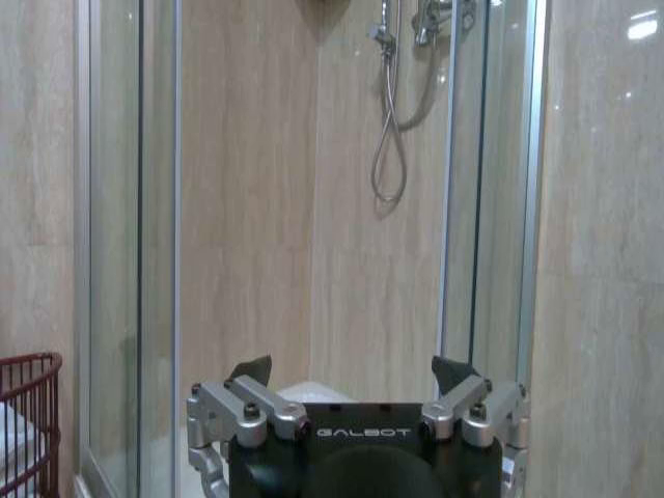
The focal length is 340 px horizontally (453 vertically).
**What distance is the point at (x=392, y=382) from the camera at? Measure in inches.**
About 49.2 in

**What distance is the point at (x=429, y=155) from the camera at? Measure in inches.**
About 46.4 in

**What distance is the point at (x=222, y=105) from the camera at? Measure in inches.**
About 46.7 in

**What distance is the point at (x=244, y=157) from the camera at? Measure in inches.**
About 49.5 in

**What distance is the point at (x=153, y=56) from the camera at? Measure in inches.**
About 27.0 in

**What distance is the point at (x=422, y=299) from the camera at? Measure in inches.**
About 46.5 in

